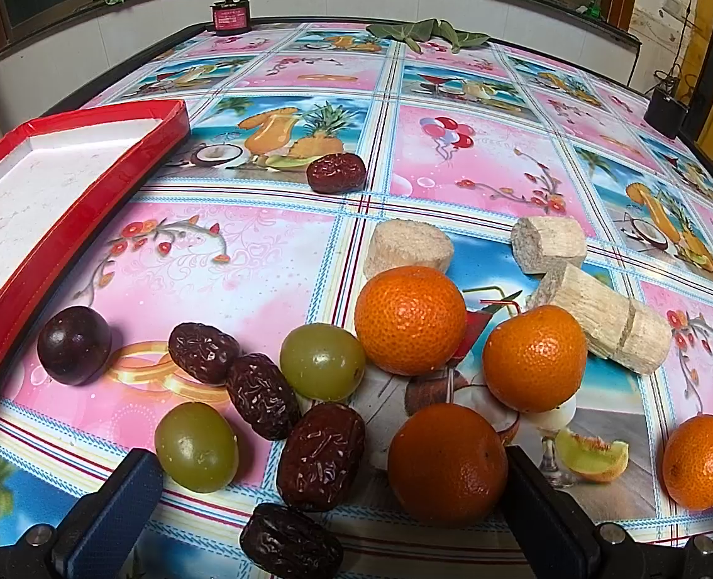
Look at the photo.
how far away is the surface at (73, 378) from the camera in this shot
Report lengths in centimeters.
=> ~10.7 cm.
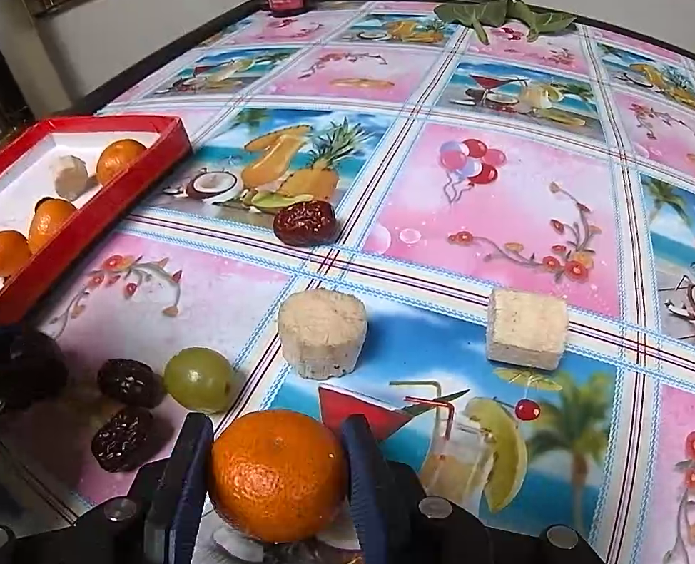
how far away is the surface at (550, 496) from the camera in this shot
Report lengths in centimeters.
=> ~12.1 cm.
